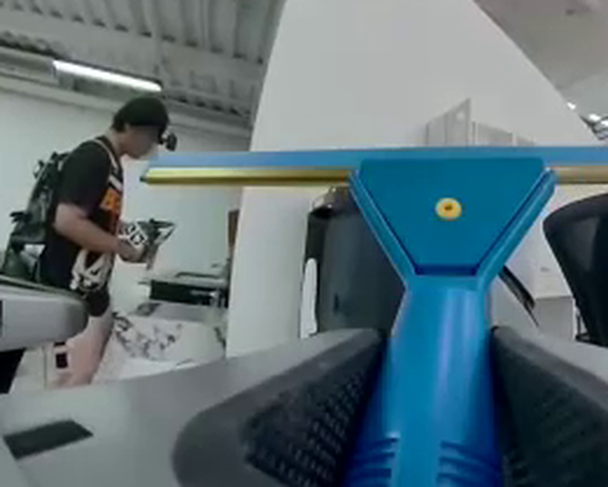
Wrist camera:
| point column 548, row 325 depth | 239 cm. |
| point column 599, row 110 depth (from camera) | 590 cm. |
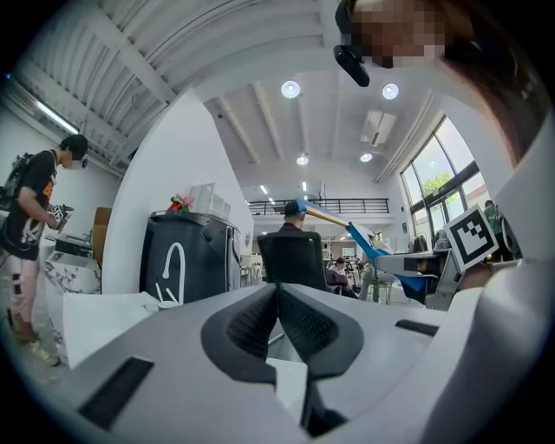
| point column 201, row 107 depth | 207 cm. |
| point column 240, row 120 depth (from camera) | 506 cm. |
